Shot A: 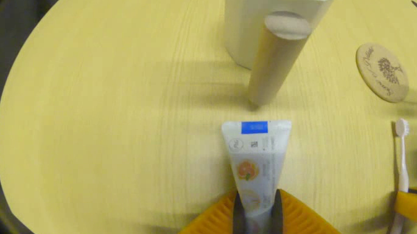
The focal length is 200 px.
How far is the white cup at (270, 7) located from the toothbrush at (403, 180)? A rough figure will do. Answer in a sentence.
The direct distance between the white cup at (270, 7) and the toothbrush at (403, 180) works out to 25cm.

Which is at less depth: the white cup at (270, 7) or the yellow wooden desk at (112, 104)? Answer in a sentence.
Of the white cup at (270, 7) and the yellow wooden desk at (112, 104), the shallower in depth is the white cup.

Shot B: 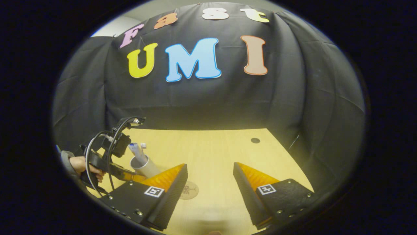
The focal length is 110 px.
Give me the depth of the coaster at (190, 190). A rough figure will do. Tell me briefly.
The coaster at (190, 190) appears at a camera distance of 26cm.

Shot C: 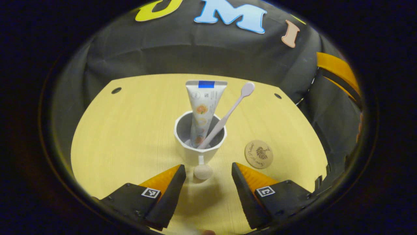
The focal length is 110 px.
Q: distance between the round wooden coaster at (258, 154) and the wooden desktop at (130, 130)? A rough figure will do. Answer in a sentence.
Taking depth into account, the round wooden coaster at (258, 154) and the wooden desktop at (130, 130) are 38cm apart.

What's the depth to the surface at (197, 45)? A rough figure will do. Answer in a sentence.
The range from the camera to the surface at (197, 45) is 40cm.

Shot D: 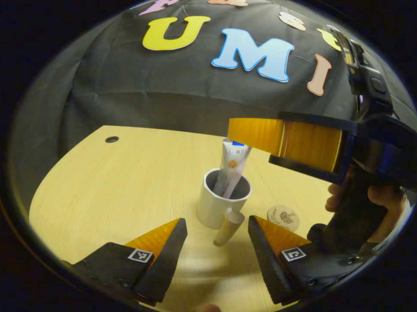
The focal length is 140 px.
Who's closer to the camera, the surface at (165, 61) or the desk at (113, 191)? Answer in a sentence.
Looking at the surface at (165, 61) and the desk at (113, 191), what sits nearer the lens is the desk at (113, 191).

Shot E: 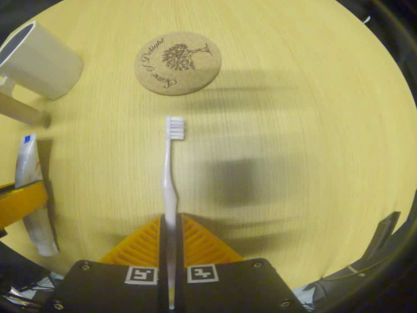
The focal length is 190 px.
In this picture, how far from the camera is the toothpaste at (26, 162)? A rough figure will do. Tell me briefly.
The scene depth at the toothpaste at (26, 162) is 10cm.

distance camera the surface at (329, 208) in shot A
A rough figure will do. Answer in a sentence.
The distance between the camera and the surface at (329, 208) in shot A comes out to 14cm.

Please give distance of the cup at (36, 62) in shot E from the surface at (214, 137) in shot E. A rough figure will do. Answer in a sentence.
Taking depth into account, the cup at (36, 62) in shot E and the surface at (214, 137) in shot E are 17cm apart.

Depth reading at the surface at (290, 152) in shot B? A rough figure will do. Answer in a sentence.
Measured from the camera, the surface at (290, 152) in shot B is 59cm away.

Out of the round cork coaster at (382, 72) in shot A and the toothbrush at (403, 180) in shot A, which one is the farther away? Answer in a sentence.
Of the two, the round cork coaster at (382, 72) in shot A and the toothbrush at (403, 180) in shot A, the farther is the round cork coaster.

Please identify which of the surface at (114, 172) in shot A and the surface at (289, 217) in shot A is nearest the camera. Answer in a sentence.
Of the surface at (114, 172) in shot A and the surface at (289, 217) in shot A, the lower depth value goes to the surface at (289, 217) in shot A.

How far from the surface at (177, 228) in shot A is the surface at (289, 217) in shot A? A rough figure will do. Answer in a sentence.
The distance separating the surface at (289, 217) in shot A and the surface at (177, 228) in shot A is roughly 11cm.

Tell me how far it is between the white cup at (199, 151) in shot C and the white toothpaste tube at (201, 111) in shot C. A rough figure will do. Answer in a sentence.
distance from the white cup at (199, 151) in shot C to the white toothpaste tube at (201, 111) in shot C is roughly 7cm

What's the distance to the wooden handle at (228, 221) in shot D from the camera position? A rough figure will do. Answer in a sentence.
The distance from the camera to the wooden handle at (228, 221) in shot D is 17cm.

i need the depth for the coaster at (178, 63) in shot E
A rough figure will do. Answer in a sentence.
The z-distance from the camera to the coaster at (178, 63) in shot E is 14cm.

